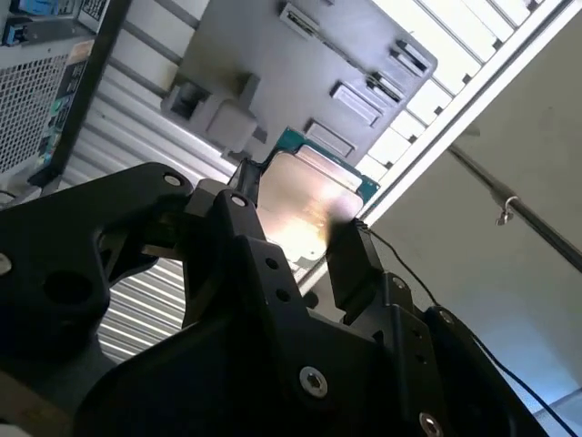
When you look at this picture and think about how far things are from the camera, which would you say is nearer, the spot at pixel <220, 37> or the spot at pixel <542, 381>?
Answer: spot at pixel <220, 37>
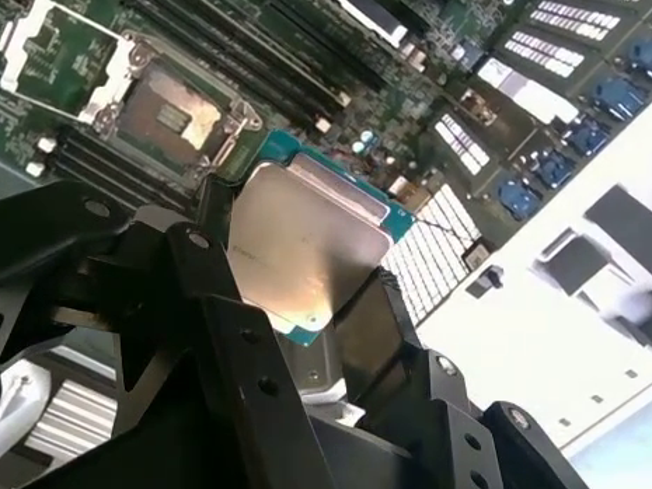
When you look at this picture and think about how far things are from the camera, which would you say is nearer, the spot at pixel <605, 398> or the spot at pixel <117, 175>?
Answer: spot at pixel <117, 175>
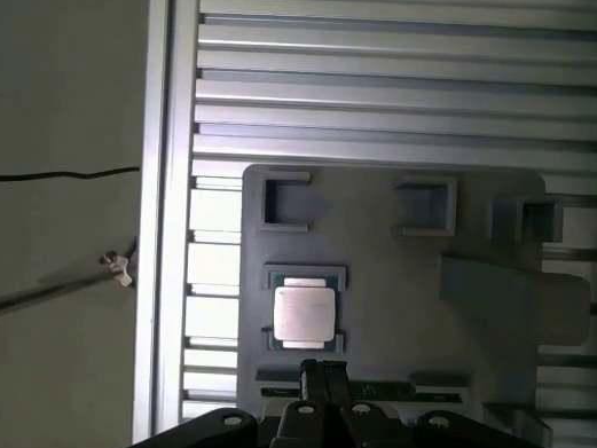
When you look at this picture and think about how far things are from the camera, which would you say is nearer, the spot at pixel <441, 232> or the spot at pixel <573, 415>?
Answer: spot at pixel <441, 232>
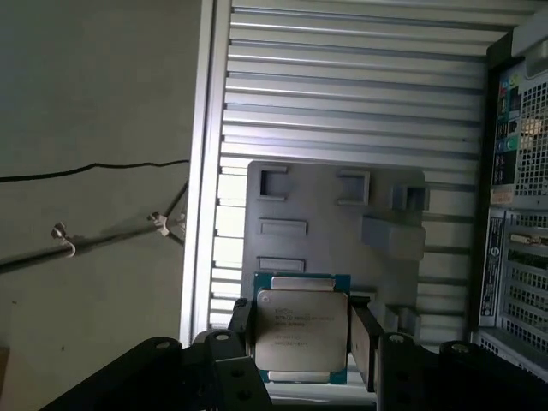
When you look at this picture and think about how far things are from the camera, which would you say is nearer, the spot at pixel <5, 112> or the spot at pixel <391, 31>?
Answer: spot at pixel <391, 31>
